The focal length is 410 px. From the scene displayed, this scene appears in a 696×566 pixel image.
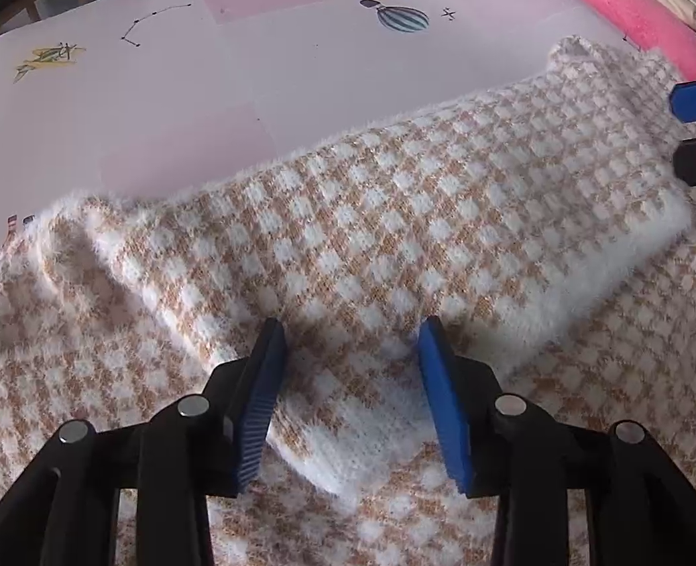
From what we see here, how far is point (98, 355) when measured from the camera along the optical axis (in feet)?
0.40

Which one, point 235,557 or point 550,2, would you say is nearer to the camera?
point 235,557

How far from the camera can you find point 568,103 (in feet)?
0.56

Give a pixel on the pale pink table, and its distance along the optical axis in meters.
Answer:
[283,71], 0.229 meters

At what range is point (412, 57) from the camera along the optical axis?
24.1 cm

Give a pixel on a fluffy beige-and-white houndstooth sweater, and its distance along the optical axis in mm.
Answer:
[418,218], 133 mm

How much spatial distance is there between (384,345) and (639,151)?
0.16 meters

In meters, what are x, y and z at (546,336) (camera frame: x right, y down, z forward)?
(0.064, 0.019, 0.123)

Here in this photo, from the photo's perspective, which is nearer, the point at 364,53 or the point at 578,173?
the point at 578,173

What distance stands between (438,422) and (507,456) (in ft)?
0.08

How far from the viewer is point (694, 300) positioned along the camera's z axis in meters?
0.14

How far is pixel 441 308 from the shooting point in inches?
4.83

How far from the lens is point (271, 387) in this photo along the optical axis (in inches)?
3.91

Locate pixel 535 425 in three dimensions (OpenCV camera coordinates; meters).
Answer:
(0.037, 0.029, 0.073)

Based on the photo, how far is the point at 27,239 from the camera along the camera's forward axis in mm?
132

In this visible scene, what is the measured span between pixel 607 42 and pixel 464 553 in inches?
13.87

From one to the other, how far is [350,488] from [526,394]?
60mm

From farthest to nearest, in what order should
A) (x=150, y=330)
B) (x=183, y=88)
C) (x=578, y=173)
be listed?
(x=183, y=88) → (x=578, y=173) → (x=150, y=330)

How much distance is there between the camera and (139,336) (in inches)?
5.05
